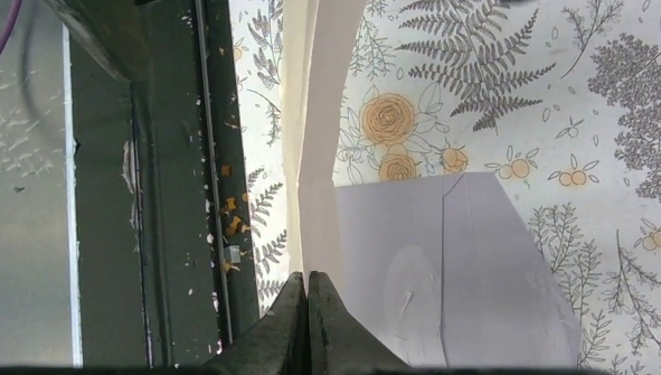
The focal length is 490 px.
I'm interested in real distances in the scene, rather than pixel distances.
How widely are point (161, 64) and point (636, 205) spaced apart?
1.220 feet

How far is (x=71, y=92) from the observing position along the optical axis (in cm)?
42.5

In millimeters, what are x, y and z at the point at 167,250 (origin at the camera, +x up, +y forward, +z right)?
(-50, 374, -129)

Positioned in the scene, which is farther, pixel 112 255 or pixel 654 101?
pixel 112 255

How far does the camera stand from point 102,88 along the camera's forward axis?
418mm

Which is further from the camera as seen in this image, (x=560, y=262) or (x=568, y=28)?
(x=568, y=28)

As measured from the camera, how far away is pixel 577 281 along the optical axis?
12.27 inches

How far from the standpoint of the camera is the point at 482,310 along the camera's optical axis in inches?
12.51

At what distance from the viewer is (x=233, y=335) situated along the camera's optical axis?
0.35 m

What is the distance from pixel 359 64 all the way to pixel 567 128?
153mm

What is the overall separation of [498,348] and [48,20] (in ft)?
1.56

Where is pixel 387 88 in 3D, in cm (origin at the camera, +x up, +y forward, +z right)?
(7.2, 36.7, 4.2)

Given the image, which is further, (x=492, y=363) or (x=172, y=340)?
(x=172, y=340)

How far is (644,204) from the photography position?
313mm

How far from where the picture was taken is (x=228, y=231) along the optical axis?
0.38 m

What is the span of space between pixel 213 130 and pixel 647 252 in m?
0.32

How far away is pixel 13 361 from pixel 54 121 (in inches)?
8.17

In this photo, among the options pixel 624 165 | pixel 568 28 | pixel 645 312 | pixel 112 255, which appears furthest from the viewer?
pixel 112 255

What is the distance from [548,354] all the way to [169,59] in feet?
1.19

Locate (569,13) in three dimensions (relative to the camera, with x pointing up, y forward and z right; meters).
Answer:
(0.120, 0.352, 0.167)

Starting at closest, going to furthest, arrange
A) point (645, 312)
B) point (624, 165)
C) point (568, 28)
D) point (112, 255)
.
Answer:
1. point (645, 312)
2. point (624, 165)
3. point (568, 28)
4. point (112, 255)

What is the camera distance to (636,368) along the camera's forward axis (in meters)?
0.29

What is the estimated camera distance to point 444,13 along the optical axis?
37.1 centimetres
